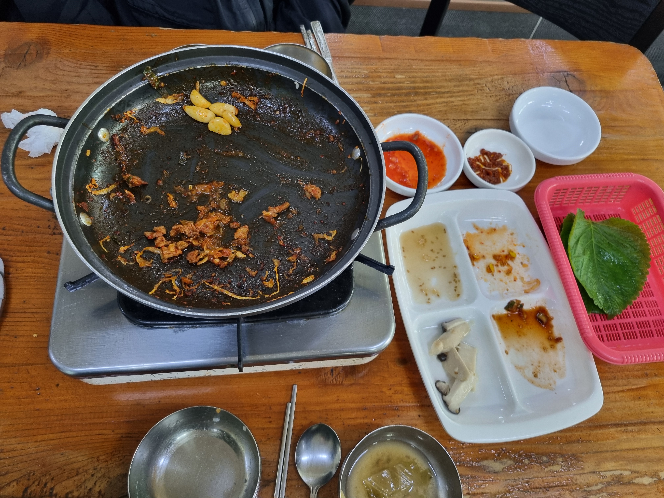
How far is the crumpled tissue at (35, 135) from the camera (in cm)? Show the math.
Edge pixels: (5, 127), (60, 128)
Actual span ≈ 6.2 cm
Span in the image = √((60 - 5)² + (128 - 127)²) = 55 px
Focal length ≈ 500 px
Distance = focal length · actual span / span in the image = 500 · 6.2 / 55 = 56.4 cm
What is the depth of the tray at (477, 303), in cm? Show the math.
Edge pixels: (445, 191), (532, 437)
Actual span ≈ 28.1 cm
Span in the image = √((532 - 445)² + (437 - 191)²) = 261 px
Distance = focal length · actual span / span in the image = 500 · 28.1 / 261 = 53.8 cm
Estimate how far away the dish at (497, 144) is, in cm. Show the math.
Edge pixels: (464, 160), (535, 159)
Actual span ≈ 8.8 cm
Span in the image = √((535 - 464)² + (160 - 159)²) = 71 px
Distance = focal length · actual span / span in the image = 500 · 8.8 / 71 = 62.0 cm
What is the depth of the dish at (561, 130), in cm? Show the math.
Edge pixels: (509, 125), (600, 125)
Actual span ≈ 12.0 cm
Span in the image = 600 - 509 = 91 px
Distance = focal length · actual span / span in the image = 500 · 12.0 / 91 = 65.9 cm
